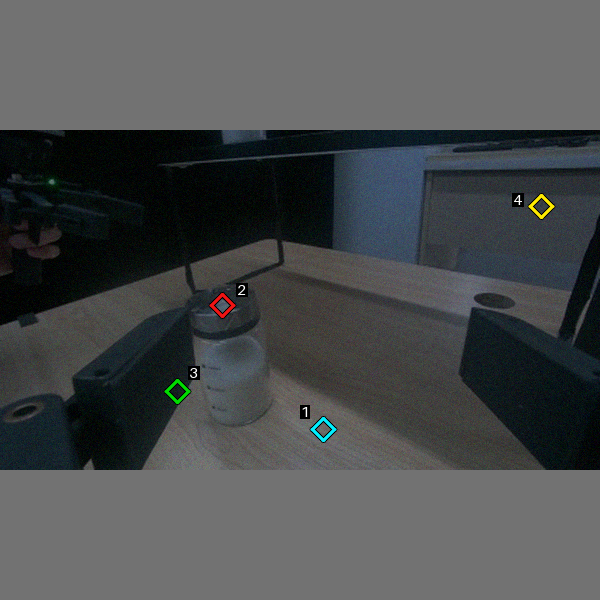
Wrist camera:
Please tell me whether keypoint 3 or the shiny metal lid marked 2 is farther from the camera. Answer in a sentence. The shiny metal lid marked 2 is more distant.
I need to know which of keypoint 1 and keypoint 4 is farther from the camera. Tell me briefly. Keypoint 4.
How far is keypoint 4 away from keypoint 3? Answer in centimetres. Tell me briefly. 178.1 cm or so.
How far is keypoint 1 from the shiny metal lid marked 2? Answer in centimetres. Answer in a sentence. It comes to 16.0 cm.
